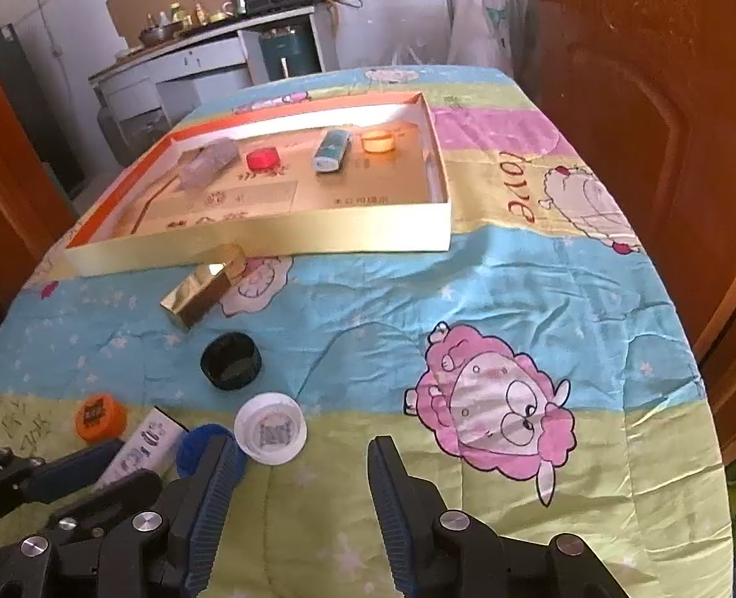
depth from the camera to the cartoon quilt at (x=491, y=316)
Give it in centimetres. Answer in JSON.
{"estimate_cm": 20.1}

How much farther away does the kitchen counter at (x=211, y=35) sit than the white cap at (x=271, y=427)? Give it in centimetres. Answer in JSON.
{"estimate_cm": 119.1}

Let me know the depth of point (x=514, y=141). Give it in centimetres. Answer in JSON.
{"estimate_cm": 35.2}

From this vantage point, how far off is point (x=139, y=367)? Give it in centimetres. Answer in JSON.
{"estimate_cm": 20.0}

